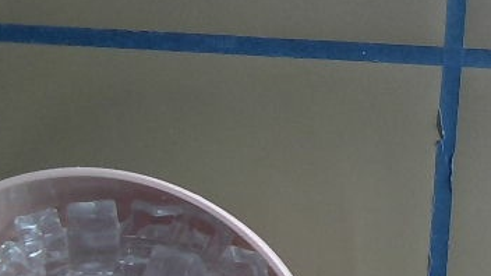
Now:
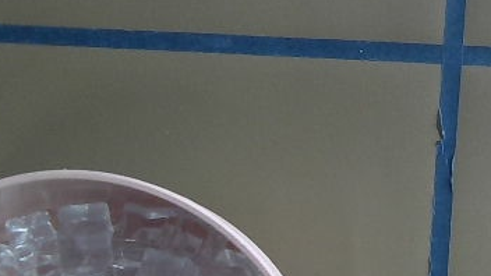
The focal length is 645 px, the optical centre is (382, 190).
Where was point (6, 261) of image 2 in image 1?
[14, 257]
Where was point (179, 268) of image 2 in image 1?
[187, 264]
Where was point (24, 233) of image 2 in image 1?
[33, 230]
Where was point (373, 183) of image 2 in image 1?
[374, 181]
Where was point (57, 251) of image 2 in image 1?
[66, 248]
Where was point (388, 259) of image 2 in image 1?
[389, 256]
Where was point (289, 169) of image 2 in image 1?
[292, 167]
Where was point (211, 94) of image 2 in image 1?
[215, 93]
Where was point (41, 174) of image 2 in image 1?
[54, 172]
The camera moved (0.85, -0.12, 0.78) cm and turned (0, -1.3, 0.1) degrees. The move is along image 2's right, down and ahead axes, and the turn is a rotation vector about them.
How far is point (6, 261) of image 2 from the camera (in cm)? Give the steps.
Same point in image 1: (14, 257)
Lens distortion: small
Corrected for the turn = (14, 257) rotated by (0, 1.3, -0.1) degrees = (33, 257)
Shift in x = 33 - 6 = 27 px
Pixels from centre = 33 - 382 = -349 px
Depth = (focal length · move right - pixels from centre · move ahead) / shift = (645 · 0.85 - (-349) · 0.78) / 27 = (548.25 - (-272.22)) / 27 = 820.47 / 27 = 30.4 cm
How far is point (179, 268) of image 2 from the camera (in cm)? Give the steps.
Same point in image 1: (187, 264)
Lens distortion: small
Corrected for the turn = (187, 264) rotated by (0, 1.3, -0.1) degrees = (203, 264)
Shift in x = 203 - 179 = 24 px
Pixels from centre = 203 - 382 = -179 px
Depth = (focal length · move right - pixels from centre · move ahead) / shift = (645 · 0.85 - (-179) · 0.78) / 24 = (548.25 - (-139.62)) / 24 = 687.87 / 24 = 28.7 cm
